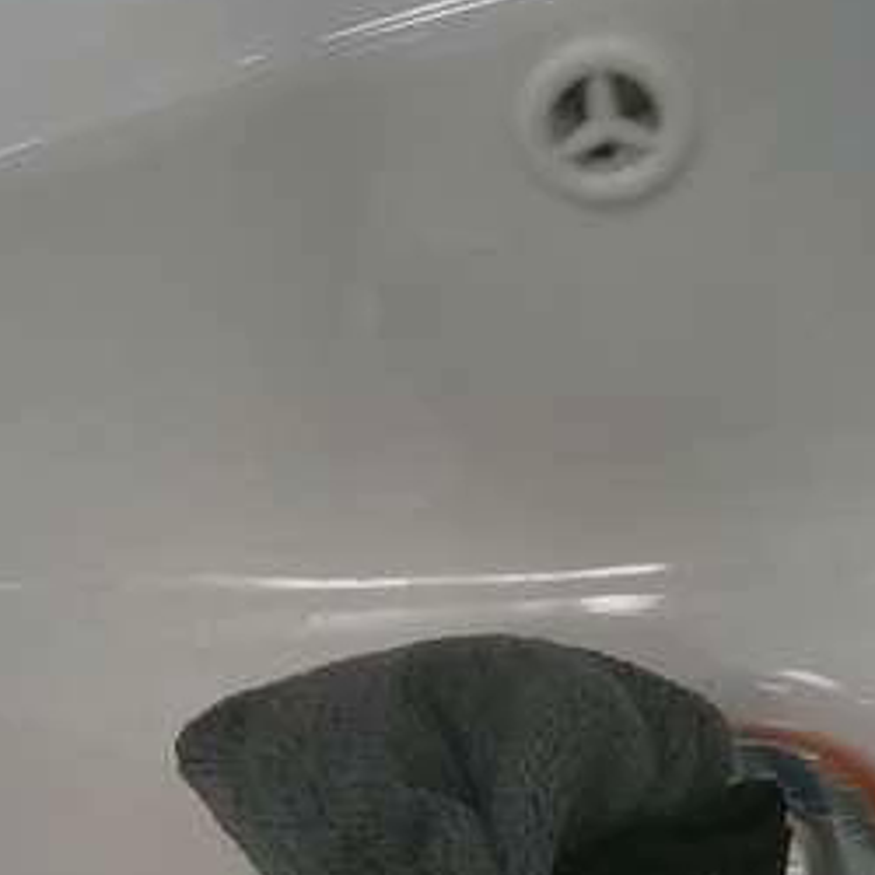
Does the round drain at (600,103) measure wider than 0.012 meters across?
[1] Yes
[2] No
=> [1]
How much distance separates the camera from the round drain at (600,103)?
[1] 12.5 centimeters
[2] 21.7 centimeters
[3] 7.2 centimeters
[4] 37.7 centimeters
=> [2]
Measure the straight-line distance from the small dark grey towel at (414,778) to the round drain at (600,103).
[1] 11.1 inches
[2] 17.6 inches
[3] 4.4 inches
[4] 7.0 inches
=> [3]
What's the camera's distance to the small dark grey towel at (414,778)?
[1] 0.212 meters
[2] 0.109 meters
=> [1]
